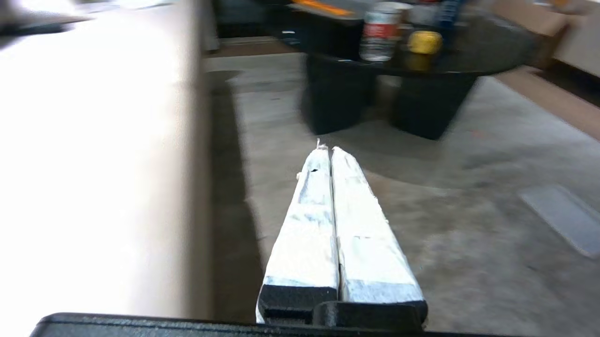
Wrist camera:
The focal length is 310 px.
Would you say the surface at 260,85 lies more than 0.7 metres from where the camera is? yes
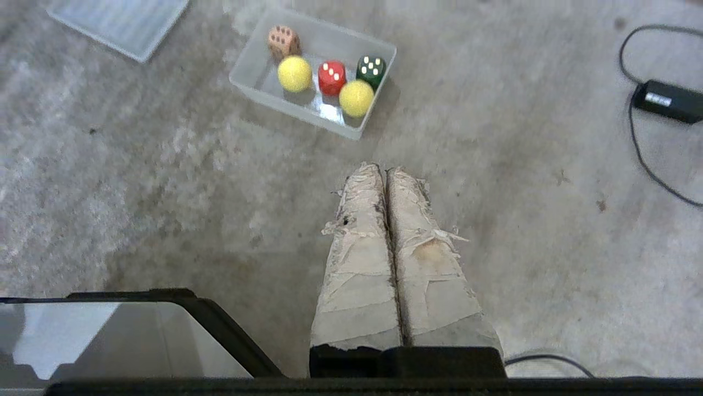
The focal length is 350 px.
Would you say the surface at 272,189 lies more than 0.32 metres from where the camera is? yes
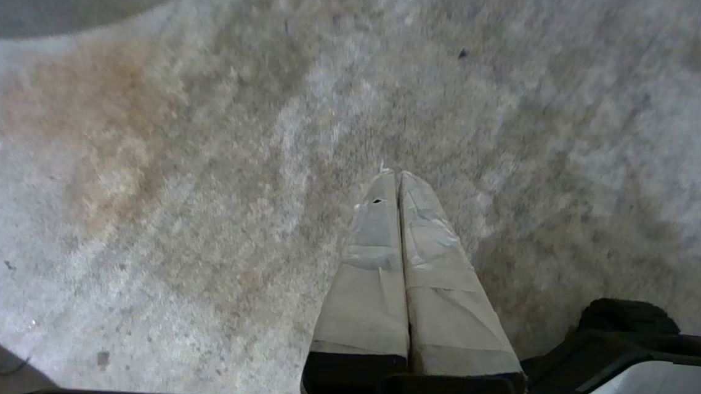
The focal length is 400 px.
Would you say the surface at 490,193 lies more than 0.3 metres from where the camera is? yes
